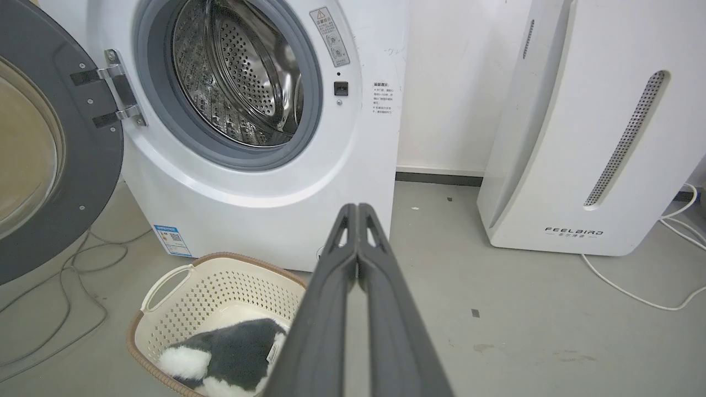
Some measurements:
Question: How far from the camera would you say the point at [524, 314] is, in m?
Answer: 0.613

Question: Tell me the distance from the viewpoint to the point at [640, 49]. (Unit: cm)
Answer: 43.4

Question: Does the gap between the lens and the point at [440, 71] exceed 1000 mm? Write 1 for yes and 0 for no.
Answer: 0

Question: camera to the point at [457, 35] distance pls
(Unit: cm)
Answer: 77.9

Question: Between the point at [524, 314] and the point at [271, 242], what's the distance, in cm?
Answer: 61.3

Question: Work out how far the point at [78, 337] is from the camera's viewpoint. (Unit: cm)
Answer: 57.5

